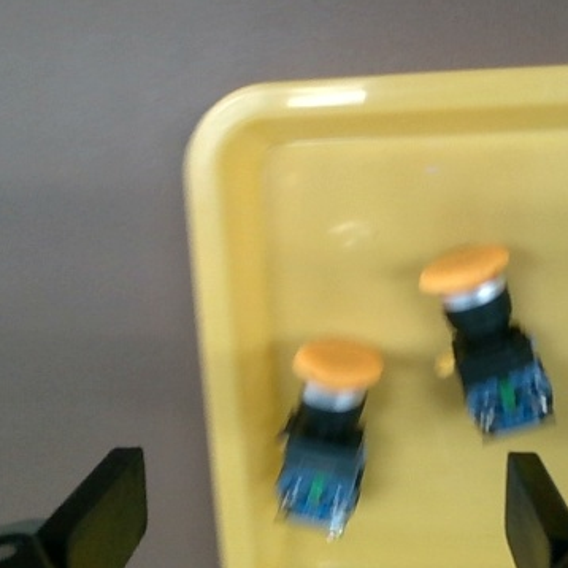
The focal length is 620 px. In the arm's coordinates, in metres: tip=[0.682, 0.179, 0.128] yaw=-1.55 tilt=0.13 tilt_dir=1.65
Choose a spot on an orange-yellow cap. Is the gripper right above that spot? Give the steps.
Orange-yellow cap: pixel (338, 365)
Spot straight below the gripper: (380, 334)
Gap right in the picture: about -0.016 m
Gap up in the picture: about -0.008 m
Picture right, in the arm's axes = (cos(yaw), sin(yaw)) = (cos(-1.55), sin(-1.55)) = (0.021, -1.000)
Picture up, in the arm's axes = (-sin(yaw), cos(yaw)) = (1.000, 0.021)
Move = gap right * picture right + gap up * picture up = -0.016 * (0.021, -1.000) + (-0.008) * (1.000, 0.021) = (-0.008, 0.016) m
Target = tip + move = (0.682, 0.179) + (-0.008, 0.016) = (0.674, 0.195) m
Length of the move = sqrt((-0.008)^2 + 0.016^2) = 0.018 m
Lined up (within 0.02 m)? 0.018 < 0.02, so yes
